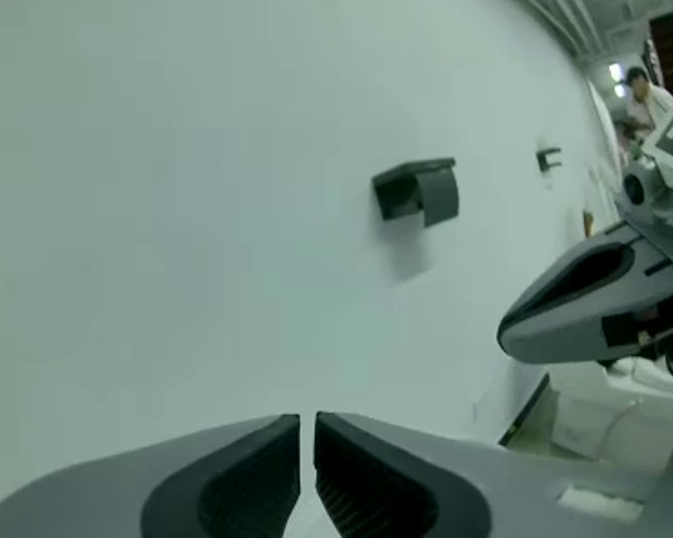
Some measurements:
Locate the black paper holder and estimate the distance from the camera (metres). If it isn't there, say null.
column 417, row 191, 0.51 m

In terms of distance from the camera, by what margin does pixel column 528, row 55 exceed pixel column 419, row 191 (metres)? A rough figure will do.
Just about 0.73 m.

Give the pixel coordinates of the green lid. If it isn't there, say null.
null

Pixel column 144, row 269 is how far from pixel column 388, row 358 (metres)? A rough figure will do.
Roughly 0.51 m in a straight line.

